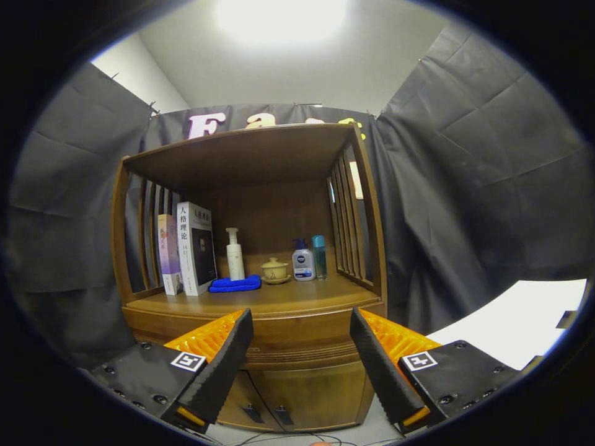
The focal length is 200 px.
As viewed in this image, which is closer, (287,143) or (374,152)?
(287,143)

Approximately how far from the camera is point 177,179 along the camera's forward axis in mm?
526

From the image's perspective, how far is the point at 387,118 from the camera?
1402 millimetres

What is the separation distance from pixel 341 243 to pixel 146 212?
580 millimetres

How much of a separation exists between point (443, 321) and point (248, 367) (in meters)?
0.919

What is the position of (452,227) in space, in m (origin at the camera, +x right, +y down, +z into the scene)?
(0.718, 0.013, 0.748)

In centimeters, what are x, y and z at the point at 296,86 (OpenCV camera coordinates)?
(-3.9, -211.5, 213.6)

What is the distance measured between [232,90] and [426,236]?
9.925ft

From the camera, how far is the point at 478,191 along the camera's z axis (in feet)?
1.912

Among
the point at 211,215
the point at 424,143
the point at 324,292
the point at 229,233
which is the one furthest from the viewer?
the point at 424,143

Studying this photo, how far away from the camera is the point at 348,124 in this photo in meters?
0.368

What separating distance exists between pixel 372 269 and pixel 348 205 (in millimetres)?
202

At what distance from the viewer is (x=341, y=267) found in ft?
2.068

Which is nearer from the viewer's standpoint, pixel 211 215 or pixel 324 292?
pixel 324 292

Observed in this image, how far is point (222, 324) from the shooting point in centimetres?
11.3

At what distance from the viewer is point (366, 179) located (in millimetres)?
336

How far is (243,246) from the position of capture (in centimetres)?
67.0
